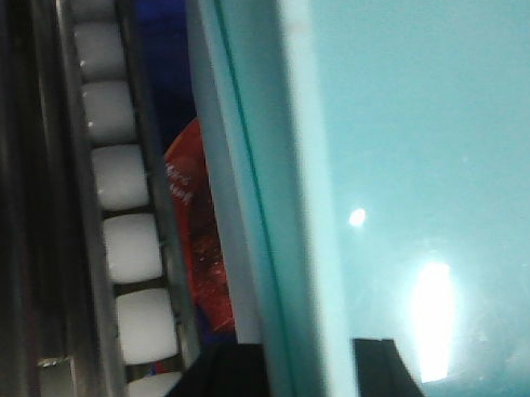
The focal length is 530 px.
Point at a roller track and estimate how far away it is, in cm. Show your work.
Pixel: (131, 247)
Endpoints: (82, 207), (167, 191)
Span in the image = √((167 − 82)² + (207 − 191)²) = 86 px
Real span ≈ 4.0 cm
Distance = focal length × real span ÷ span in the image = 530 × 4.0 ÷ 86 = 24.7 cm
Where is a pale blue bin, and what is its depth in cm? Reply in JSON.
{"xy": [476, 202], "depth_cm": 18.8}
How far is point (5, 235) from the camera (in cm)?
25.1
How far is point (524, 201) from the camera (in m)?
0.20
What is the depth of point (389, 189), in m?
0.18
